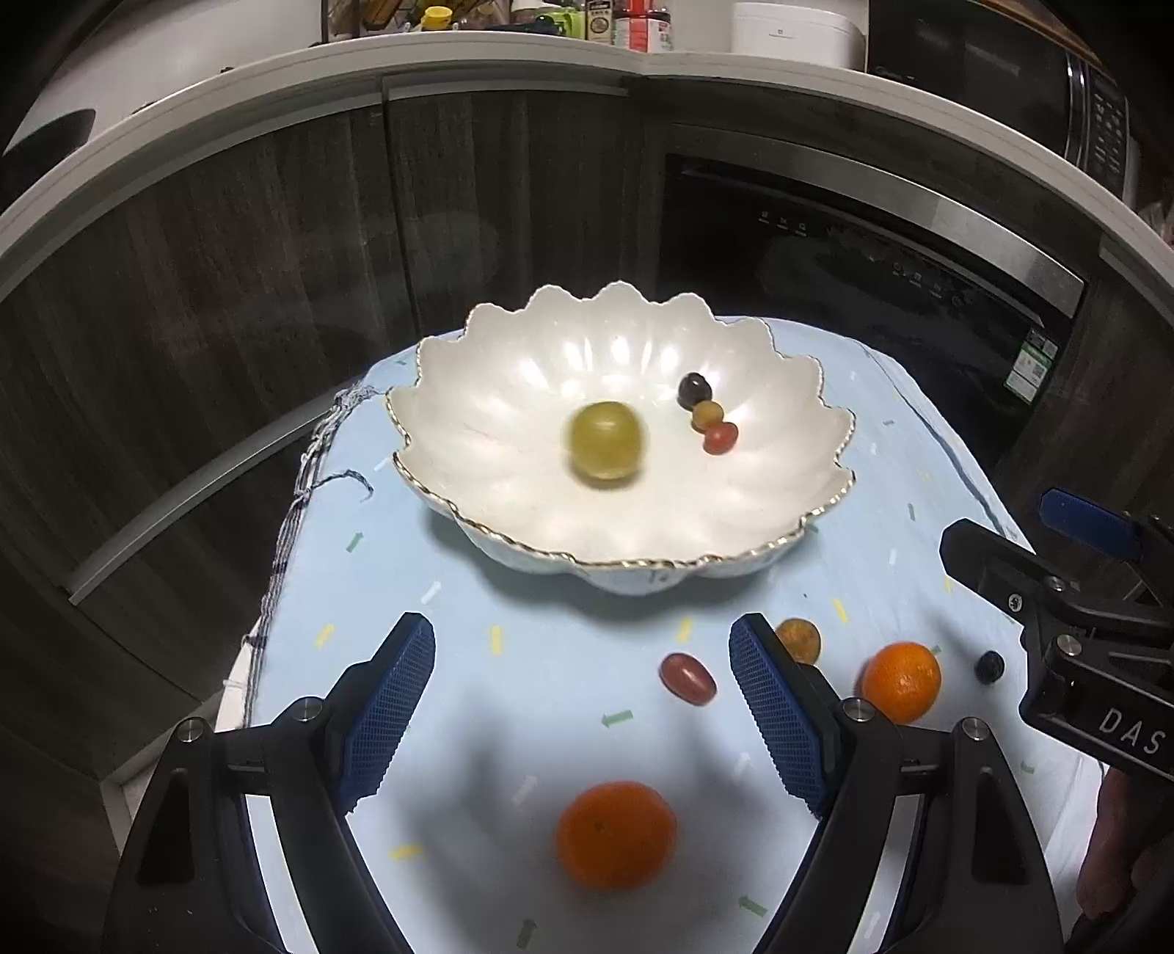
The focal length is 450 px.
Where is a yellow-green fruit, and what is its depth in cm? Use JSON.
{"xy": [605, 435], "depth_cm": 25.0}
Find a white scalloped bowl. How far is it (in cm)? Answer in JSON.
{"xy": [483, 419], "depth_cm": 31.1}
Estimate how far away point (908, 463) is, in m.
0.305
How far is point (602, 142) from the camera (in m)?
0.485
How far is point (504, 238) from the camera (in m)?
0.497
